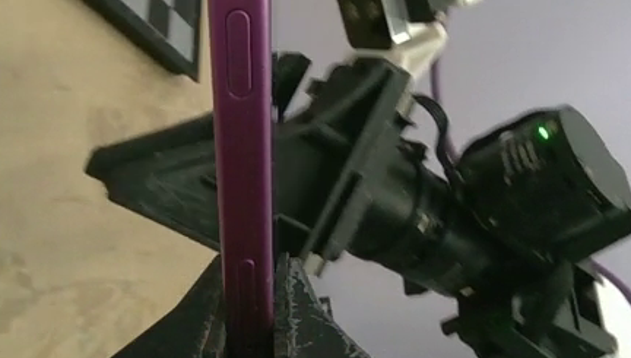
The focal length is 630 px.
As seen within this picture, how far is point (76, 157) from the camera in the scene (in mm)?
439

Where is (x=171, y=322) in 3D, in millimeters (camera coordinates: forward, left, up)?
(100, 23, -23)

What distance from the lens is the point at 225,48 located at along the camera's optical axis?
0.293 ft

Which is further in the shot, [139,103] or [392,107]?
[139,103]

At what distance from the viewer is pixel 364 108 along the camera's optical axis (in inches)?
9.94

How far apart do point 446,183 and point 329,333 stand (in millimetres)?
236

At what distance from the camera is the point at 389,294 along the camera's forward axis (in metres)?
0.85

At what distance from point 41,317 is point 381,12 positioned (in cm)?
27.8

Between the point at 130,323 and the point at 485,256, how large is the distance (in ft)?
0.90

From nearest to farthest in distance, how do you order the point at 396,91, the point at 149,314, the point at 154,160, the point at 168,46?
1. the point at 396,91
2. the point at 154,160
3. the point at 149,314
4. the point at 168,46

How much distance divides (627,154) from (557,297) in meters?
0.46

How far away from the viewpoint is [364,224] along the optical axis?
0.29 m

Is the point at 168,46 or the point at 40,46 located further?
the point at 168,46

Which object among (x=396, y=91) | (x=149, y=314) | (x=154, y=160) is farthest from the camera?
(x=149, y=314)

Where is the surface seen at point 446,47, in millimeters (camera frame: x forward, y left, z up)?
(765, -158, 160)

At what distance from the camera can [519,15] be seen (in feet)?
2.41

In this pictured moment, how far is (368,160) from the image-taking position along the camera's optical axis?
250 millimetres

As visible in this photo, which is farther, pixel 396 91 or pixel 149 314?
pixel 149 314

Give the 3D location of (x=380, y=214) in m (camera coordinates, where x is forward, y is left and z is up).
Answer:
(0.289, -0.029, -0.016)

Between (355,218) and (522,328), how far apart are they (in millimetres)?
134

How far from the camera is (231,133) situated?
95mm

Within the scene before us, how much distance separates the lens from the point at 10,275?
0.37 m

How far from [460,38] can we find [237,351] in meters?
0.71
